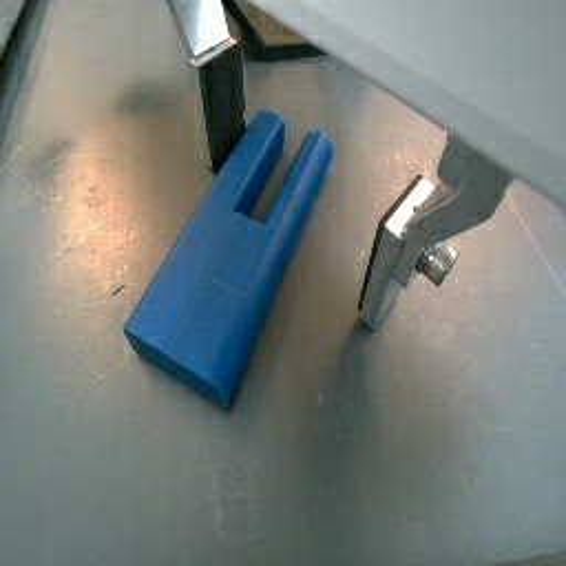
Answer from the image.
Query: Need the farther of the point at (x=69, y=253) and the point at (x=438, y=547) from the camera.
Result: the point at (x=69, y=253)
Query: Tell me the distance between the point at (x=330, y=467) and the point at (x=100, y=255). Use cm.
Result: about 11.1 centimeters
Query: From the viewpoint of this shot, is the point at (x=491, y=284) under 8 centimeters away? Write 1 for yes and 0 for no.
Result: 0
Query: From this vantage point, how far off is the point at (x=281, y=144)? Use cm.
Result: about 16.8 centimeters
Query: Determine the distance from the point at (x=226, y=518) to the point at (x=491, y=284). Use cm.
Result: about 12.1 centimeters
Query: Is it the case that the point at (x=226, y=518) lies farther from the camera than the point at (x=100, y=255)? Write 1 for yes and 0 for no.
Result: 0
